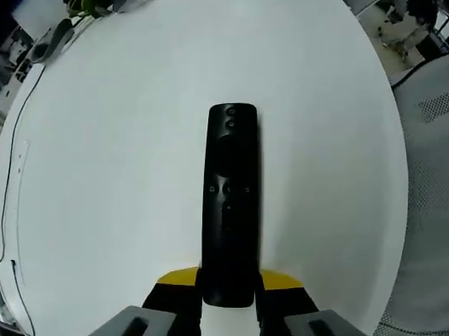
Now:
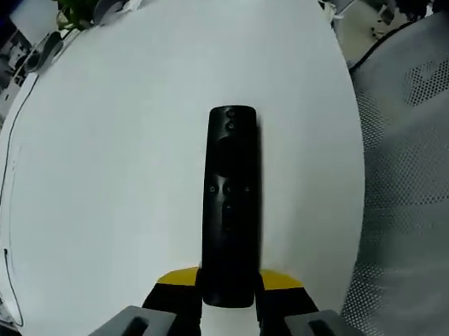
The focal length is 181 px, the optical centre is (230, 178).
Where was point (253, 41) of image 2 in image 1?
[312, 48]
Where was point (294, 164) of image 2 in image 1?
[364, 175]
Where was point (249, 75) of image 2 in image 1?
[319, 85]
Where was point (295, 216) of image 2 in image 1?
[365, 220]
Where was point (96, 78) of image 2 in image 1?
[132, 66]
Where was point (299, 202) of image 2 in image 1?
[367, 208]
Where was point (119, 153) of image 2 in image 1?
[187, 158]
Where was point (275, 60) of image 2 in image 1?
[336, 72]
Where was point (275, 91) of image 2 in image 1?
[343, 104]
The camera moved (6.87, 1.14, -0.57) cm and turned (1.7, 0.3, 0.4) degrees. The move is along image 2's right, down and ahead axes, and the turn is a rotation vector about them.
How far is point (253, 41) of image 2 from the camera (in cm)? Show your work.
Same point in image 1: (312, 48)
Lens distortion: too large to triangulate
Estimated depth: about 16.7 cm
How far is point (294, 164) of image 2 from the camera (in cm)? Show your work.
Same point in image 1: (364, 175)
Lens distortion: too large to triangulate
Estimated depth: about 13.6 cm
